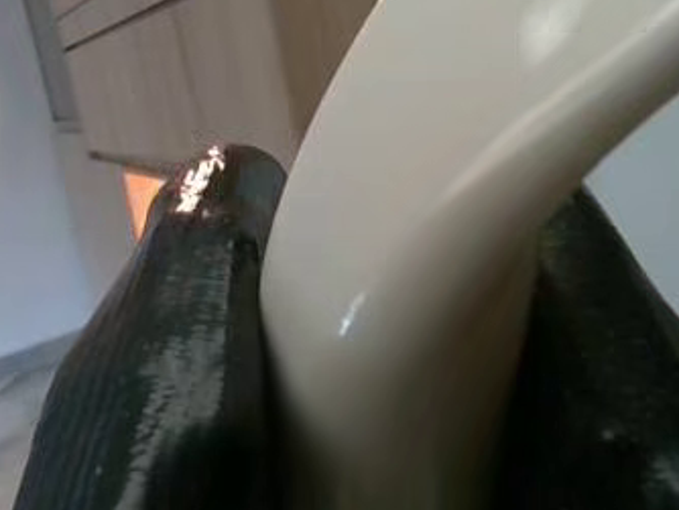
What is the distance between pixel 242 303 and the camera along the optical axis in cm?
6.5

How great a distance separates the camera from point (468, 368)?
6.1cm

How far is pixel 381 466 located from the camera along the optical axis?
0.064 m

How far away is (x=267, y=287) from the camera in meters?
0.066

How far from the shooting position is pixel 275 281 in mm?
65

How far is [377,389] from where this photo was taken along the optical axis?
6.0 cm

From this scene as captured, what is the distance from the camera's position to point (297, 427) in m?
0.065

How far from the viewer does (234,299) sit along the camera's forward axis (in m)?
0.064

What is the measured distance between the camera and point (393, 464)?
6.4 cm
